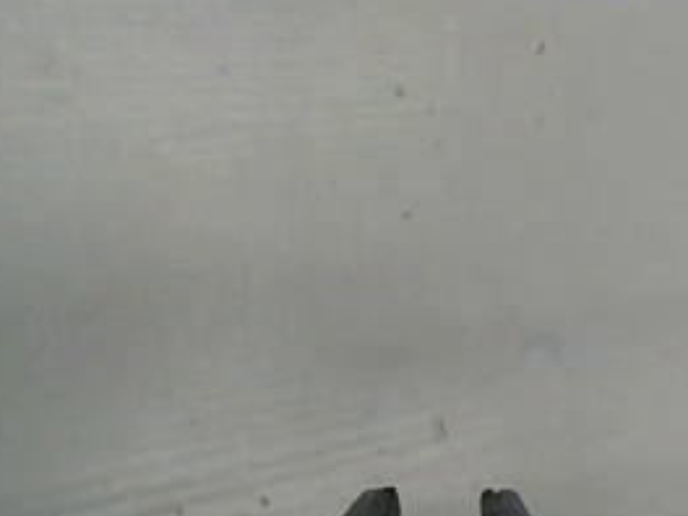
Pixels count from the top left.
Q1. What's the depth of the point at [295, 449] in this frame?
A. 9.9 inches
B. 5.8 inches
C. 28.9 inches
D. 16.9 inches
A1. A

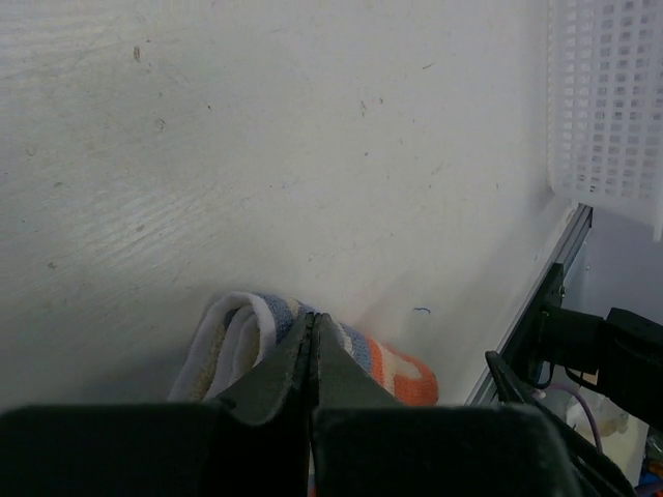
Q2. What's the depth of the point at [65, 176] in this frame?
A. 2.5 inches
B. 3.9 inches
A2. B

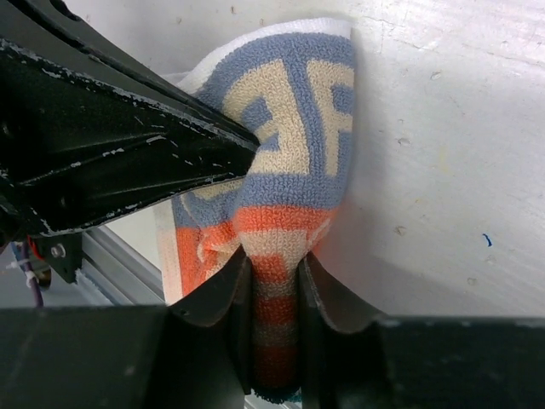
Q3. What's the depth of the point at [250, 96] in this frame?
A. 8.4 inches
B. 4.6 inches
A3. B

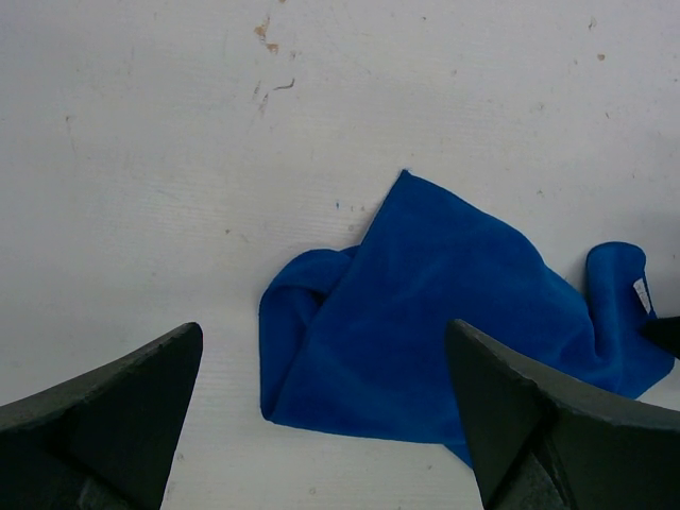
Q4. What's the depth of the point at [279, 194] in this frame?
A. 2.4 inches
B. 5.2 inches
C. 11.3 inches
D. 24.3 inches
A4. C

